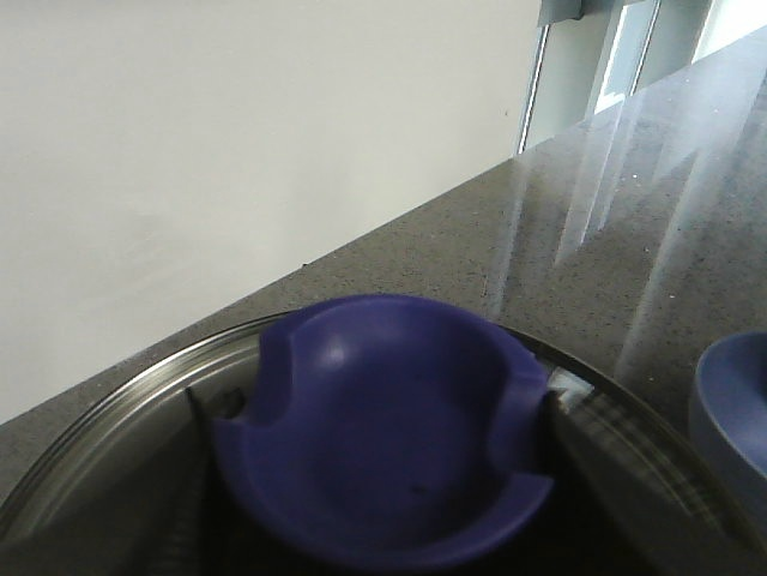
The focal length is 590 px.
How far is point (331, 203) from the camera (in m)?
0.498
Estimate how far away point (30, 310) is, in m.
0.339
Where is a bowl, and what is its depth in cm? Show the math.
Position in the image: (379, 444)
Opposite edges: (213, 438), (537, 428)
Span in pixels = √((537 − 213)² + (438 − 428)²) = 324 px
Real span ≈ 5.5 cm
Depth = focal length × real span ÷ span in pixels = 590 × 5.5 ÷ 324 = 10.0 cm
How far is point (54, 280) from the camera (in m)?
0.343
